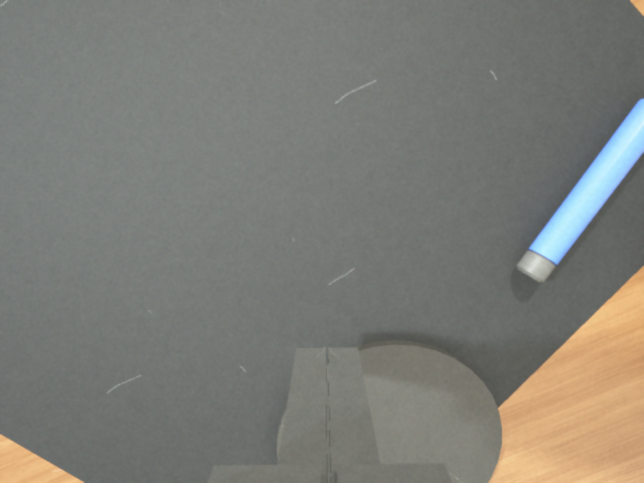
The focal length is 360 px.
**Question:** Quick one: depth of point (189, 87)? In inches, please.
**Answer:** 5.2

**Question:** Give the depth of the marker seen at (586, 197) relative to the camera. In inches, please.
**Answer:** 5.4

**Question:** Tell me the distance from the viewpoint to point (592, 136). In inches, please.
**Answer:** 5.6

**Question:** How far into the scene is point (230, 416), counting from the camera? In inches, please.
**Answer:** 6.4

